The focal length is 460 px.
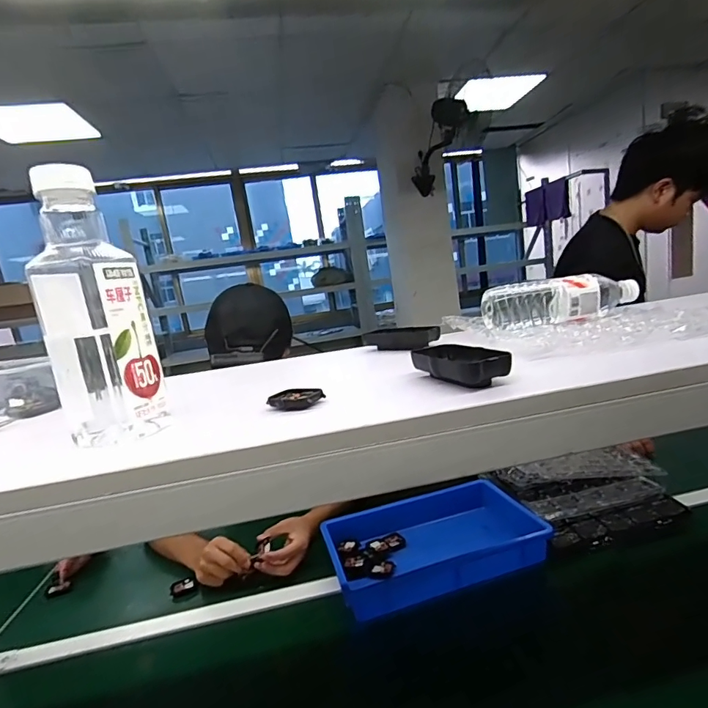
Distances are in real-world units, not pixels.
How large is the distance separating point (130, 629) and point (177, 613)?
77mm

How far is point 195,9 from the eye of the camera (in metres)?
1.98

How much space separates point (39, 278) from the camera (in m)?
0.39

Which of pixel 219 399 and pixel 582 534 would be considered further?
pixel 582 534

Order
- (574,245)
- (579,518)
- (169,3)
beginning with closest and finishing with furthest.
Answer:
(579,518), (574,245), (169,3)

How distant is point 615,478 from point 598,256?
25.71 inches

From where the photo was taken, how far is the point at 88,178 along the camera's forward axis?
1.262 ft

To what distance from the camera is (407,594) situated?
69.9cm

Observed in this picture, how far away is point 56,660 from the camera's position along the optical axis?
0.75 meters

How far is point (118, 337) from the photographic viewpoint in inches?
14.65

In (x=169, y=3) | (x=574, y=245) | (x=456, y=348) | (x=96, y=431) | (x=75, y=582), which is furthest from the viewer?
(x=169, y=3)

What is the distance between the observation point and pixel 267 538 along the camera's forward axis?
2.834 ft

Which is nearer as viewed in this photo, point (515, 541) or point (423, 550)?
point (515, 541)

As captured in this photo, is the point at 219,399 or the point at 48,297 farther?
the point at 219,399

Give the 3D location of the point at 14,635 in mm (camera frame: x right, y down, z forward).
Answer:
(-610, 509, 850)

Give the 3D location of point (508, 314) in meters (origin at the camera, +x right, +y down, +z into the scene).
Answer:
(0.226, -0.057, 0.662)

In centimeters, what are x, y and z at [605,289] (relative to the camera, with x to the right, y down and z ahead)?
(35.2, -8.8, 62.9)

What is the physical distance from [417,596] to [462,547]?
15.5cm

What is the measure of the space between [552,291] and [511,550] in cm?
42.8

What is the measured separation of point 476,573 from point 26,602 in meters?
0.84

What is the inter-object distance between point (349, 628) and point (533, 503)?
0.46 m

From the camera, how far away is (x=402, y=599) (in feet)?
2.28

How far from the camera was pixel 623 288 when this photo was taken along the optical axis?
25.76 inches
